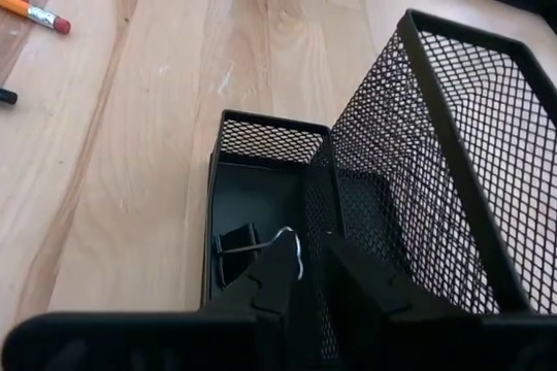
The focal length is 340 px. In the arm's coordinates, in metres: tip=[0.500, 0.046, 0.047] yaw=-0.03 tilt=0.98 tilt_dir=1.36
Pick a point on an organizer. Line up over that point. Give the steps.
Organizer: at (449, 175)
Going straight down, the gripper lands at: (266, 289)
Gap right in the picture ≈ 0.025 m
Gap up in the picture ≈ 0.005 m
Picture right, in the arm's axes = (cos(yaw), sin(yaw)) = (cos(-0.03), sin(-0.03)) = (1.000, -0.030)
Picture up, in the arm's axes = (-sin(yaw), cos(yaw)) = (0.030, 1.000)
Move = gap right * picture right + gap up * picture up = 0.025 * (1.000, -0.030) + 0.005 * (0.030, 1.000) = (0.025, 0.004) m
Target = tip + move = (0.500, 0.046) + (0.025, 0.004) = (0.525, 0.050) m
Distance to move = sqrt(0.025^2 + 0.004^2) = 0.025 m
Lined up before moving (within 0.02 m)? 0.025 >= 0.02, so no
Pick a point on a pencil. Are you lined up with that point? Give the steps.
Pencil: at (61, 25)
Going straight down, the gripper lands at: (266, 289)
Gap right in the picture ≈ -0.127 m
Gap up in the picture ≈ 0.134 m
Picture right, in the arm's axes = (cos(yaw), sin(yaw)) = (cos(-0.03), sin(-0.03)) = (1.000, -0.030)
Picture up, in the arm's axes = (-sin(yaw), cos(yaw)) = (0.030, 1.000)
Move = gap right * picture right + gap up * picture up = -0.127 * (1.000, -0.030) + 0.134 * (0.030, 1.000) = (-0.123, 0.138) m
Target = tip + move = (0.500, 0.046) + (-0.123, 0.138) = (0.377, 0.184) m
Distance to move = sqrt((-0.123)^2 + 0.138^2) = 0.185 m
Lined up (within 0.02 m)? 0.185 >= 0.02, so no
